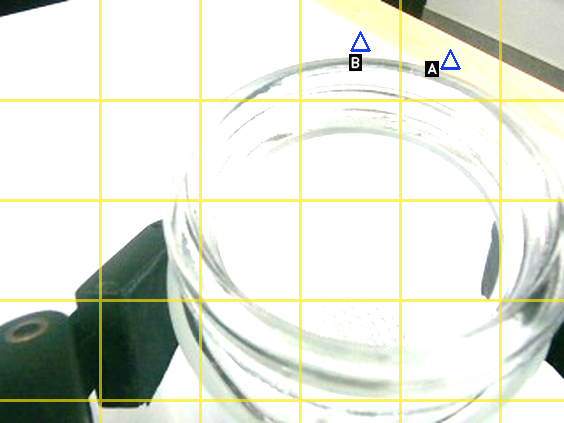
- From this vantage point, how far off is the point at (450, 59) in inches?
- 13.7 inches
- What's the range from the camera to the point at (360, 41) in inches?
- 12.9 inches
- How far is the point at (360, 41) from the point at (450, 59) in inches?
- 3.6 inches
